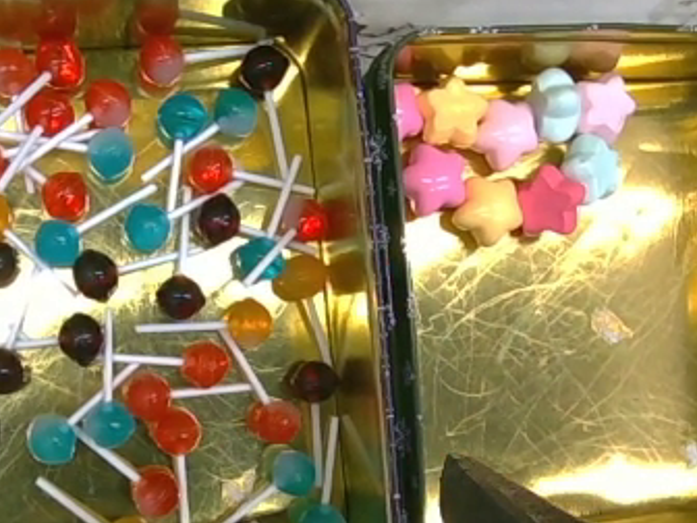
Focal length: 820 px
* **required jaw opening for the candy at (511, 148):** 0.8 in
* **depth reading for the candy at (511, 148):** 10.5 in
